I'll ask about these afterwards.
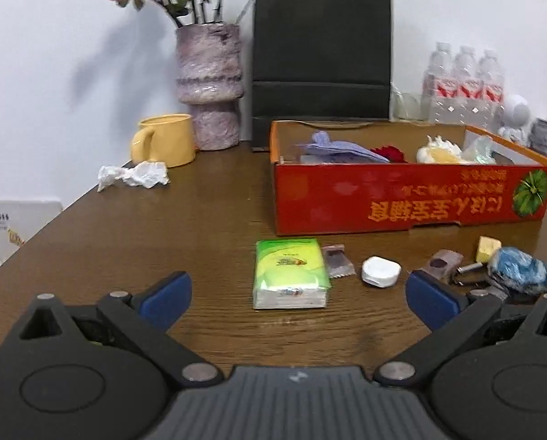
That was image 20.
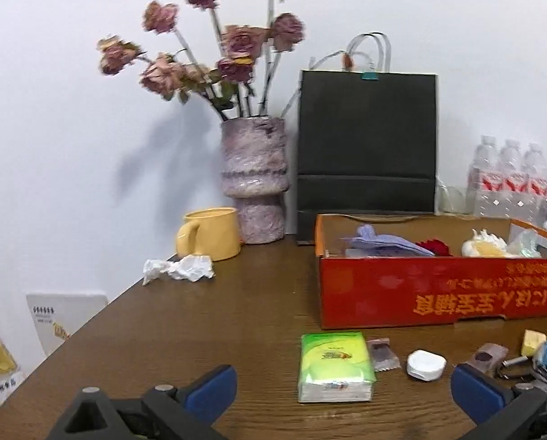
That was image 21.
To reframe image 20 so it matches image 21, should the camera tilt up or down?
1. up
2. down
1
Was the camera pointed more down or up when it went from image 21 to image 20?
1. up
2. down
2
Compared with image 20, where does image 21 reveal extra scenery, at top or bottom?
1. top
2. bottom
1
